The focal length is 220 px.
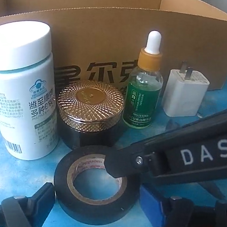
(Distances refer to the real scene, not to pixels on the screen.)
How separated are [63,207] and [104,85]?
4.42 inches

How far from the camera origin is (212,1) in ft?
7.357

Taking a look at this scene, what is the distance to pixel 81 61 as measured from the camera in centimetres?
19.9

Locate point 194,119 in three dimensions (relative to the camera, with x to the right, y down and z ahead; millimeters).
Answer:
(98, 5, 253)

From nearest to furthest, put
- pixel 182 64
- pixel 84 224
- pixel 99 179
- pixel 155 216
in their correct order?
pixel 155 216, pixel 84 224, pixel 99 179, pixel 182 64

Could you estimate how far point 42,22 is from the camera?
0.158 metres

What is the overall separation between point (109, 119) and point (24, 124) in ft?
0.216

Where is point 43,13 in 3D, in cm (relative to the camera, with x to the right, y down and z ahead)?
(-5.3, -8.0, 15.4)

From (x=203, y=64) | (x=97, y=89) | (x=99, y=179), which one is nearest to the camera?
(x=99, y=179)

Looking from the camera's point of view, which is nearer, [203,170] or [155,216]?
[203,170]

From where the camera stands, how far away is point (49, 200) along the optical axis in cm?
12.0

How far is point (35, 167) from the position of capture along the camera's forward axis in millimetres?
176

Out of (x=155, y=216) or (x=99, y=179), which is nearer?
(x=155, y=216)

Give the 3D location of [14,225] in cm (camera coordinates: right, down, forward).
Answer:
(-3.6, 4.1, 6.7)

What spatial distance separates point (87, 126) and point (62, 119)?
0.93 inches

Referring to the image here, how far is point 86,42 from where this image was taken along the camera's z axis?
0.186 m

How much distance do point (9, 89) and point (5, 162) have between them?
0.081 metres

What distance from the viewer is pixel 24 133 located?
0.156 metres

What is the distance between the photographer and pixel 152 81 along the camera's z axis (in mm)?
194

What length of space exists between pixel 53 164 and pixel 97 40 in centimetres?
11.6

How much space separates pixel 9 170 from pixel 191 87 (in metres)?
0.198

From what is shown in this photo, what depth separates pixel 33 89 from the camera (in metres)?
0.137

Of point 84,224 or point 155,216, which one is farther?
point 84,224
